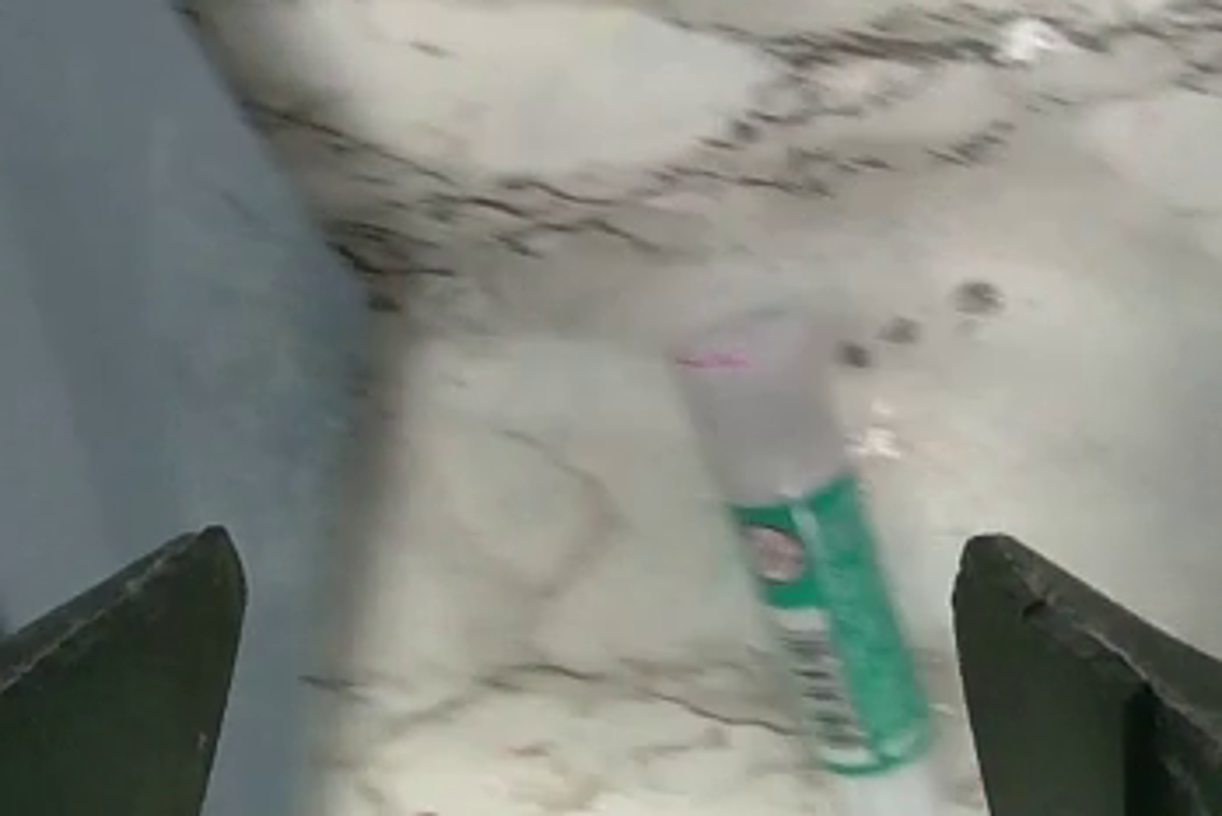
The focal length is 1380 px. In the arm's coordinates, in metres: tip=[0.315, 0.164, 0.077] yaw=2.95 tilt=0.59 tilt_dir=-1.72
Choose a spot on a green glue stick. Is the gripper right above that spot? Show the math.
Green glue stick: at (754, 372)
Going straight down, the gripper lands at: (621, 404)
Offset right in the image ≈ 0.020 m
Offset up in the image ≈ 0.006 m
Image right, in the arm's axes = (cos(yaw), sin(yaw)) = (cos(2.95), sin(2.95)) = (-0.982, 0.190)
Image up, in the arm's axes = (-sin(yaw), cos(yaw)) = (-0.190, -0.982)
Move = offset right * image right + offset up * image up = 0.020 * (-0.982, 0.190) + 0.006 * (-0.190, -0.982) = (-0.021, -0.002) m
New position = tip + move = (0.315, 0.164) + (-0.021, -0.002) = (0.294, 0.162) m
Distance to move = sqrt((-0.021)^2 + (-0.002)^2) = 0.021 m
Lined up (within 0.02 m)? 0.021 >= 0.02, so no
